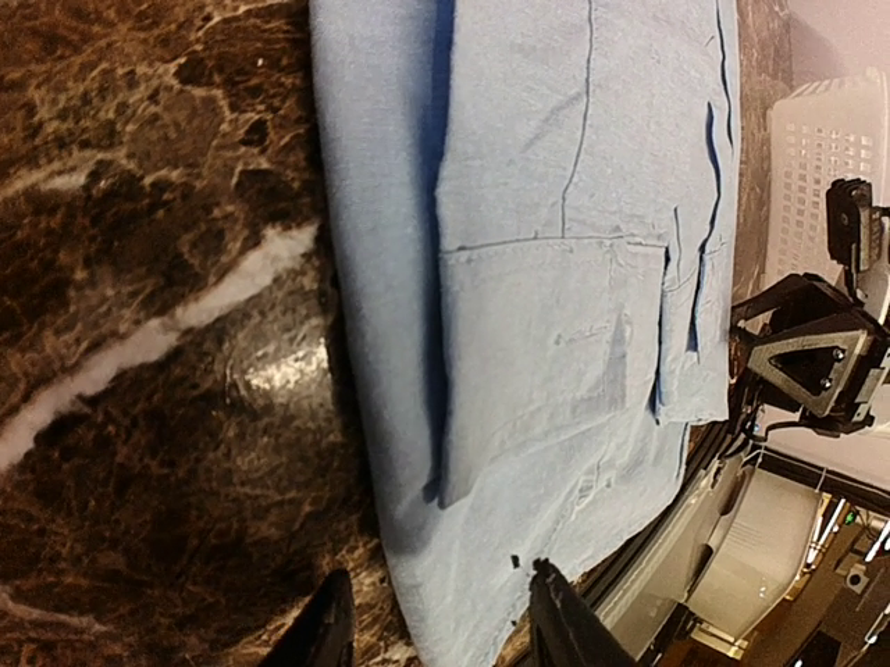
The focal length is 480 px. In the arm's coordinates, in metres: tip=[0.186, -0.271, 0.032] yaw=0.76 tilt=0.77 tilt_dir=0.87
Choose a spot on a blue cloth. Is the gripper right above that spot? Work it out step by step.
Blue cloth: pixel (533, 153)
Where the gripper would land: (403, 557)
Offset right in the picture ≈ 0.044 m
Offset up in the picture ≈ 0.087 m
Picture right, in the arm's axes = (cos(yaw), sin(yaw)) = (cos(0.76), sin(0.76)) = (0.725, 0.689)
Picture up, in the arm's axes = (-sin(yaw), cos(yaw)) = (-0.689, 0.725)
Move = offset right × picture right + offset up × picture up = 0.044 × (0.725, 0.689) + 0.087 × (-0.689, 0.725) = (-0.028, 0.093) m
New position = tip + move = (0.186, -0.271) + (-0.028, 0.093) = (0.158, -0.178) m
Length of the move = √((-0.028)² + 0.093²) = 0.097 m
Lined up (within 0.02 m)? 0.097 ≥ 0.02, so no
